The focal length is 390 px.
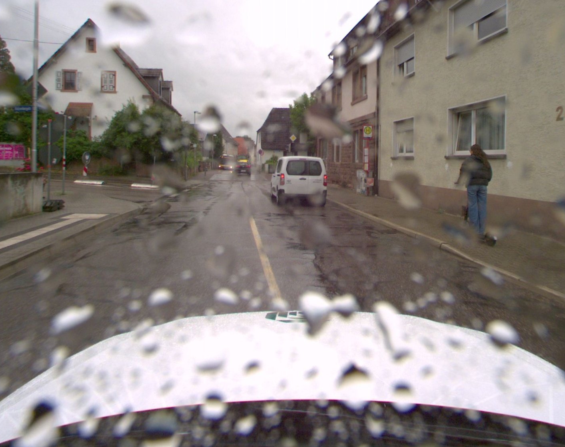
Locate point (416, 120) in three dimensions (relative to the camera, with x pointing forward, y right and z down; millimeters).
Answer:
(12736, 4589, -3472)

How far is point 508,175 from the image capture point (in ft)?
28.2

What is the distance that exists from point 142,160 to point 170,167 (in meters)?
2.00

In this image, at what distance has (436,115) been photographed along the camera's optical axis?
11.5 metres

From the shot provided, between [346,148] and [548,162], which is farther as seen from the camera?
[346,148]

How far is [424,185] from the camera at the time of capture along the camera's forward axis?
1246 centimetres

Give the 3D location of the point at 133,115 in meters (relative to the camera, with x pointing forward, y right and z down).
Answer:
(26.25, -10.26, -7.44)

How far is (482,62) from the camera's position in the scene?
9.14 meters

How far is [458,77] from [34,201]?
11.8m

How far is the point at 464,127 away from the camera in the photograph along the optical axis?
1105cm

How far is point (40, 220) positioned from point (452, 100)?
11167 mm

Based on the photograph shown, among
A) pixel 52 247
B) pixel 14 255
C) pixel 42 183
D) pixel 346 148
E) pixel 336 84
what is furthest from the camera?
pixel 336 84

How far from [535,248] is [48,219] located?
10522 millimetres

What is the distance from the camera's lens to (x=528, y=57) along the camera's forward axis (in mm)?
7626

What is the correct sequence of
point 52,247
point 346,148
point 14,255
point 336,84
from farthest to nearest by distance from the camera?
1. point 336,84
2. point 346,148
3. point 52,247
4. point 14,255

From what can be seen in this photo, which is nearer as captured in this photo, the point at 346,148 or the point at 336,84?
the point at 346,148

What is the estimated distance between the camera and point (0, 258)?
595cm

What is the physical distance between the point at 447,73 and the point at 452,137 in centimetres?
188

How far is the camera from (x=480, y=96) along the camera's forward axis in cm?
933

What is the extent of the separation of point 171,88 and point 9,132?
14.4 meters

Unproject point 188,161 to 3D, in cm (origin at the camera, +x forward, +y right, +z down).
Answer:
(3347, -810, -547)

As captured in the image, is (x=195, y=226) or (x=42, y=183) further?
(x=42, y=183)

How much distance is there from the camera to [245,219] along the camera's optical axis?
1041cm
